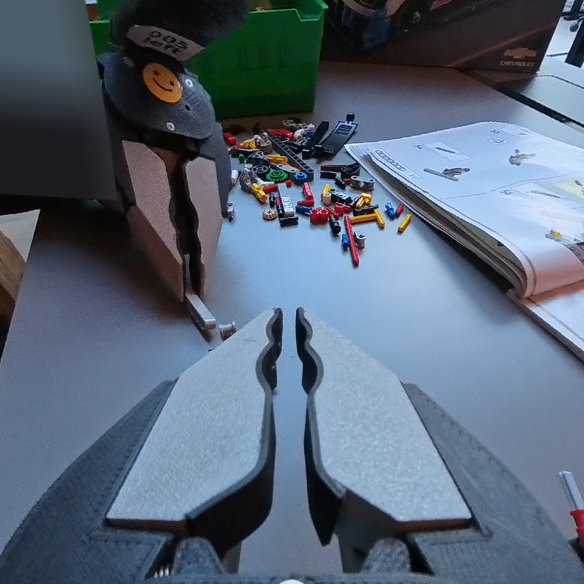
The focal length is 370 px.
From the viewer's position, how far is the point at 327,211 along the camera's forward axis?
34.0 centimetres

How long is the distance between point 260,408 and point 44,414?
0.177 metres

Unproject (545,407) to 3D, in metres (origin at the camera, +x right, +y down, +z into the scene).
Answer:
(0.136, 0.063, 0.195)

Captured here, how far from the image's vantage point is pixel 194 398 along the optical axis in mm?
87

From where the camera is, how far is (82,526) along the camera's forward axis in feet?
0.188

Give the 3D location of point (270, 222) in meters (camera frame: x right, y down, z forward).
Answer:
(-0.019, -0.057, 0.338)

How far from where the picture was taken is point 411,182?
1.170ft

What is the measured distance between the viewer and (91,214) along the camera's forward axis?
355 millimetres

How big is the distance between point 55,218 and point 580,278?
42.2 cm

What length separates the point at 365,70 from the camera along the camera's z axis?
659 mm

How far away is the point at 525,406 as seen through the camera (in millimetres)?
196

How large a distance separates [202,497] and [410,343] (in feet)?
0.626

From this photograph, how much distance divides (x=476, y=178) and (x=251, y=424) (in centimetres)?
36.0

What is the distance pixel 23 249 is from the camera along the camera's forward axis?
1491 mm

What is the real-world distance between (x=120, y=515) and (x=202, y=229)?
22.0 cm

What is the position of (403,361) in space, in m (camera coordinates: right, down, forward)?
(0.066, 0.043, 0.220)

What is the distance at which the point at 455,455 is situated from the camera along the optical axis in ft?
0.237
